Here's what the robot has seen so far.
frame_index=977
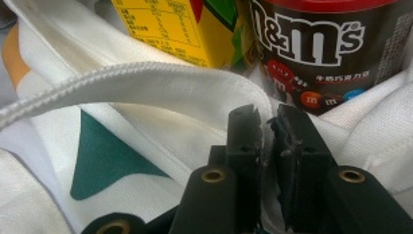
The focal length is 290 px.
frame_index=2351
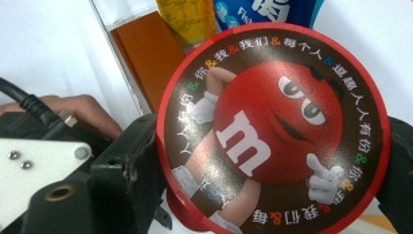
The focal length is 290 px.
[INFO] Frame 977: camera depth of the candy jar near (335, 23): 9.0 cm.
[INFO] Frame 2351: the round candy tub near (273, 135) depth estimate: 8.1 cm.
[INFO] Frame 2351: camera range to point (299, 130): 8.1 cm.
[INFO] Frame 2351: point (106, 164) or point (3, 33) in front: Point (106, 164).
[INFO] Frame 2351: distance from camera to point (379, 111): 7.9 cm.
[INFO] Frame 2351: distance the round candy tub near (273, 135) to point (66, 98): 18.7 cm.
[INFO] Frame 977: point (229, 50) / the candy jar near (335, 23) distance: 5.2 cm.
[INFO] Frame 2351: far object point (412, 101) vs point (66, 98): Point (412, 101).
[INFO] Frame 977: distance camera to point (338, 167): 6.9 cm.
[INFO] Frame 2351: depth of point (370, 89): 8.0 cm.
